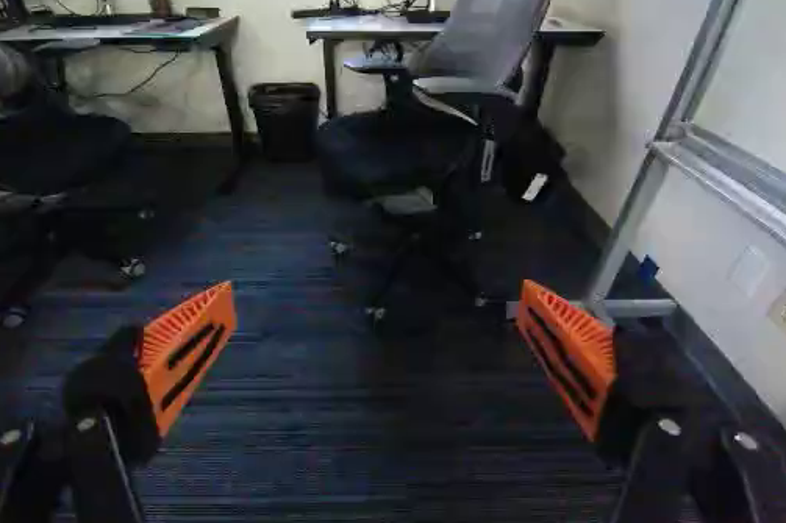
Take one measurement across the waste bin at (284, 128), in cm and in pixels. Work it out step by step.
Real size ≈ 44.1 cm
Edges: (284, 83), (284, 161)
Size in the image = 161 - 83 = 78 px
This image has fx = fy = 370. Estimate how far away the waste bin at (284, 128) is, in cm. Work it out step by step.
Distance = focal length * real size / size in the image = 370 * 44.1 / 78 = 209.2 cm
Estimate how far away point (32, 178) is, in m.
1.012
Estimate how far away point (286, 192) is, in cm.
189.5
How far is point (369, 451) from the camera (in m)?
0.903
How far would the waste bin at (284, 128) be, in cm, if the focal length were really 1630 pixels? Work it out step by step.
Distance = focal length * real size / size in the image = 1630 * 44.1 / 78 = 921.6 cm
